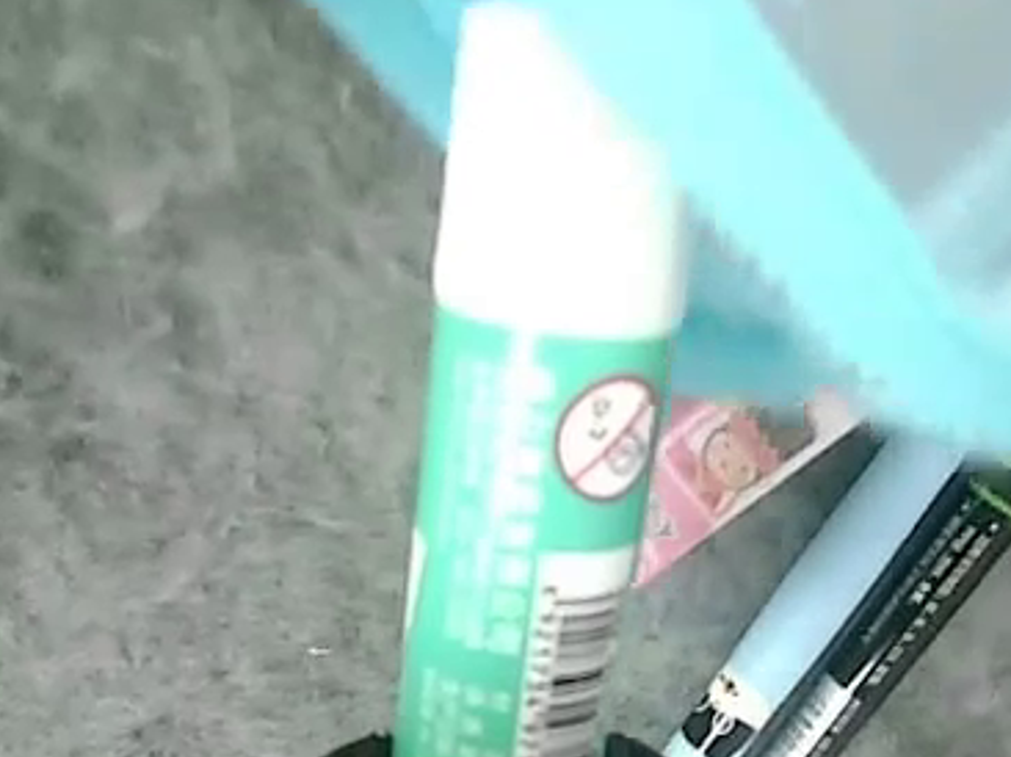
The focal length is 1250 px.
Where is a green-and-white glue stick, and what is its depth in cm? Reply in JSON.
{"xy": [559, 252], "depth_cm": 9.9}
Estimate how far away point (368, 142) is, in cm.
16.9
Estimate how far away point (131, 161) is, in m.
0.170
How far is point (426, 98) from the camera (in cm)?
16.2
